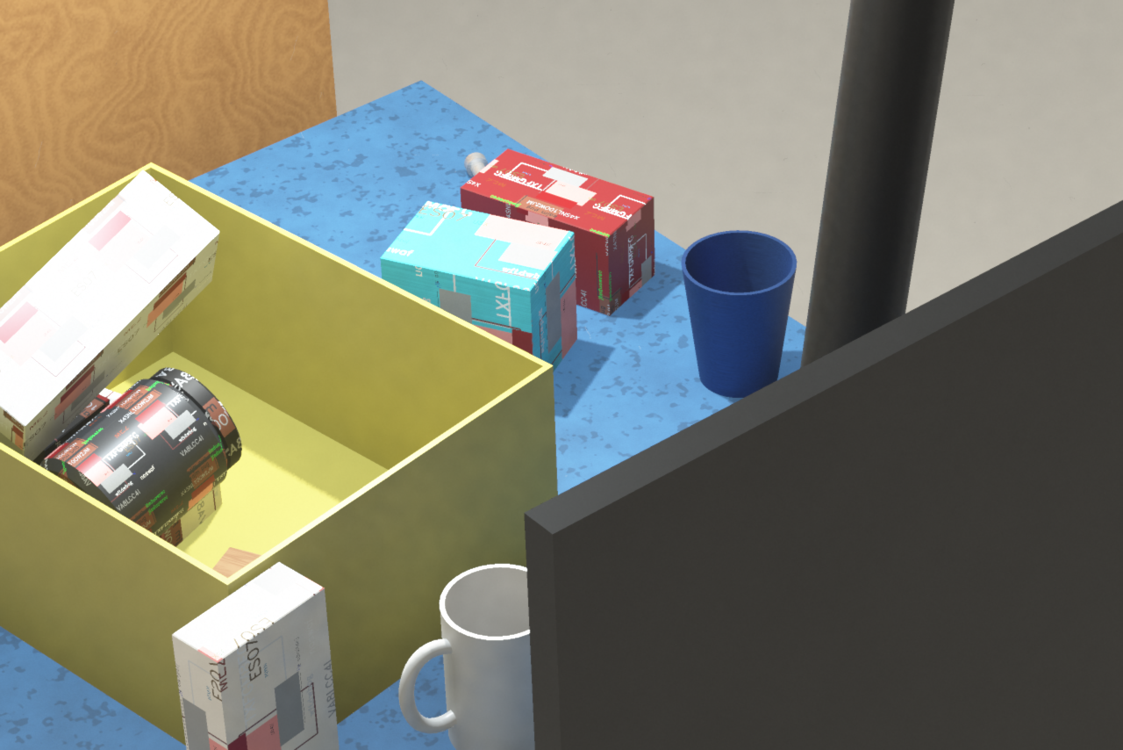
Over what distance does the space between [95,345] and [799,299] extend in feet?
6.948

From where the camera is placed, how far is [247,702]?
2039 millimetres

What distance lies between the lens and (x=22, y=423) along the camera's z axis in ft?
7.169

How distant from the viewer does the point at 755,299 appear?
241.2 cm

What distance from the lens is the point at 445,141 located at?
2.781 meters

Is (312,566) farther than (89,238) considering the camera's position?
No

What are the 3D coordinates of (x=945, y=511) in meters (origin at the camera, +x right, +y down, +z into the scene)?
(0.189, 0.067, 1.633)

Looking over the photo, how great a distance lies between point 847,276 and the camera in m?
1.948

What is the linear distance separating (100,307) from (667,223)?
2.215 metres

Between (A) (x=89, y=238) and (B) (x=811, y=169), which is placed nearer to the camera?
(A) (x=89, y=238)

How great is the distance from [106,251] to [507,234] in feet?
1.179

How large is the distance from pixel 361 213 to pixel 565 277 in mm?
271

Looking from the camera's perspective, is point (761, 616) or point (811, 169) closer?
point (761, 616)

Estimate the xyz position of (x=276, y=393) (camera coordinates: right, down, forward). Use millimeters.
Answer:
(-212, 14, 2469)

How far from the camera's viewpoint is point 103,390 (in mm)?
2384

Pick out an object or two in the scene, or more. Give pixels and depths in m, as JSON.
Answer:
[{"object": "jar", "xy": [152, 450], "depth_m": 2.209}, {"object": "cup", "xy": [739, 308], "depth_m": 2.416}]

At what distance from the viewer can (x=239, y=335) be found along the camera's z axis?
2.468 metres

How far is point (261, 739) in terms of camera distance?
6.776ft
